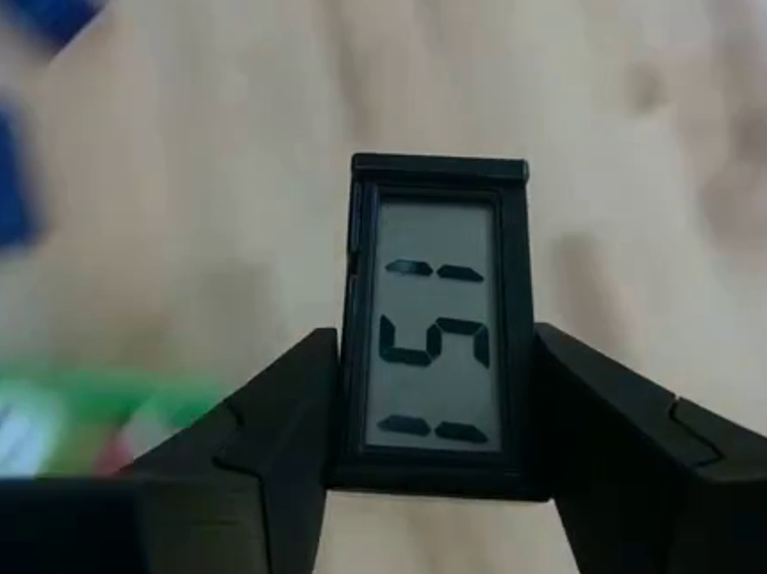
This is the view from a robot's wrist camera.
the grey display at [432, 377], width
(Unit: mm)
21 mm
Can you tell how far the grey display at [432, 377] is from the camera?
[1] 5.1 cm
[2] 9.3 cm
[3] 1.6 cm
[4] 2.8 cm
2
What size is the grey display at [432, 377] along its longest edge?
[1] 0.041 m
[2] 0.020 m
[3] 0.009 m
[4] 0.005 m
1
